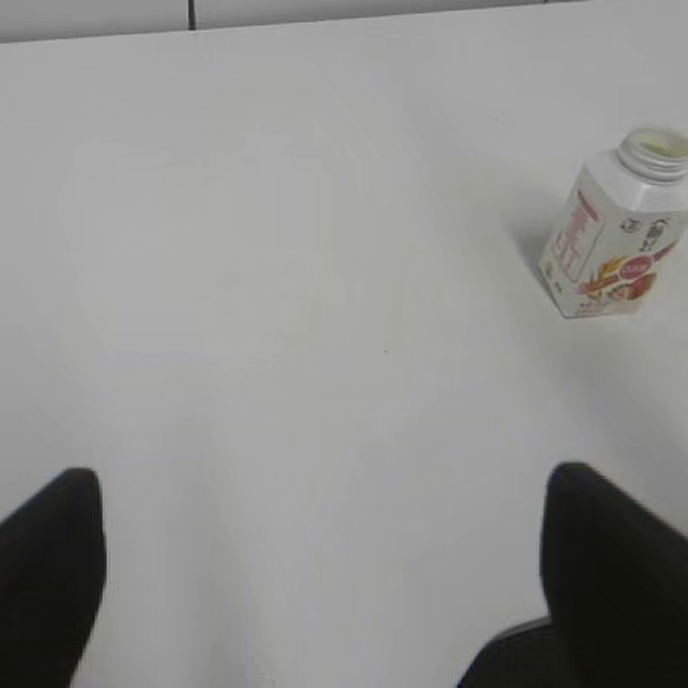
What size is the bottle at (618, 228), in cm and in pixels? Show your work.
Physical span ≈ 11.8 cm
Edges: (576, 314), (668, 130)
Span in the image = √((668 − 576)² + (314 − 130)²) = 206 px
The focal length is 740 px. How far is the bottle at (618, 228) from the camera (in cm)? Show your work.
Depth = focal length × physical span ÷ span in the image = 740 × 11.8 ÷ 206 = 42.4 cm
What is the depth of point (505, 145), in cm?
58.4
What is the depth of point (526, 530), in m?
0.36
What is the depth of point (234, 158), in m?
0.56
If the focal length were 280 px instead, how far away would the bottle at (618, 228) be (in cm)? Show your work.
Depth = focal length × physical span ÷ span in the image = 280 × 11.8 ÷ 206 = 16.0 cm
